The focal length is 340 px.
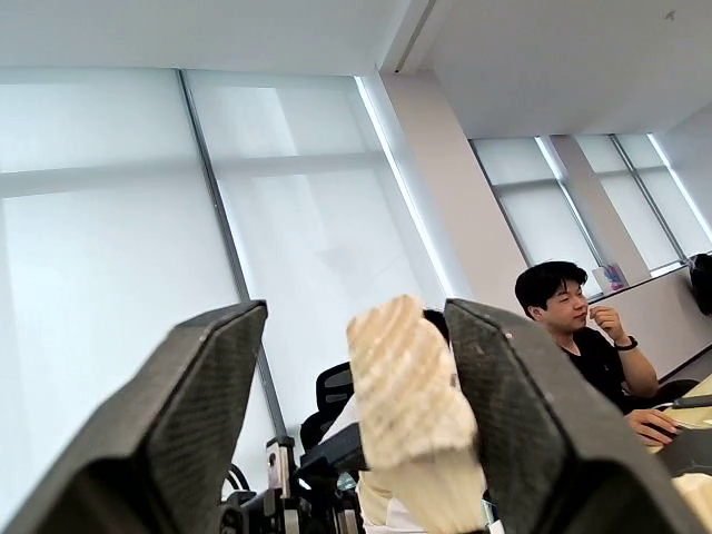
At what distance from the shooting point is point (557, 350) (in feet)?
0.213

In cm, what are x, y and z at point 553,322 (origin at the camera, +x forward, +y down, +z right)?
(108.0, 11.1, 63.1)

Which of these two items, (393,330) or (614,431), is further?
(393,330)

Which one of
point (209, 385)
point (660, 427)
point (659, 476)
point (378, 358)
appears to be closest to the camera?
point (659, 476)

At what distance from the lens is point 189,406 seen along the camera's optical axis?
62mm

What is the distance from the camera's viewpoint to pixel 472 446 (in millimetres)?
74

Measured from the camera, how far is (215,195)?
160.9cm

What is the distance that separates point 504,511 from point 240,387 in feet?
0.207

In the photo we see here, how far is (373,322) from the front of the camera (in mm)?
100

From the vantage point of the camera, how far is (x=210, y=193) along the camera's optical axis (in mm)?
1612

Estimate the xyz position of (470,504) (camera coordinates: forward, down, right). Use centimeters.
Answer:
(7.5, 4.8, 2.5)

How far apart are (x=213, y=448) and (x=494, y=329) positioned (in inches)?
2.51

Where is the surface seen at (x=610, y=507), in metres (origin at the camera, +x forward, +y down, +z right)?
(0.049, 0.032, 0.037)

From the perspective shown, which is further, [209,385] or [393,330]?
[393,330]

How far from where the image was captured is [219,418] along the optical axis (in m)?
0.073

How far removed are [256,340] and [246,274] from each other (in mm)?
1570

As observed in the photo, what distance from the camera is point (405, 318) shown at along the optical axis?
9.4 centimetres

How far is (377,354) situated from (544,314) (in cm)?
116.5

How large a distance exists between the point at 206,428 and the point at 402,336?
50 millimetres

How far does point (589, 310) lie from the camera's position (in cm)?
108.5

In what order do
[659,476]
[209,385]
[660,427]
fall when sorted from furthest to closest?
[660,427] → [209,385] → [659,476]

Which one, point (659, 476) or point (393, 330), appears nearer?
point (659, 476)

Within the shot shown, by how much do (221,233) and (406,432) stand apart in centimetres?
164.9
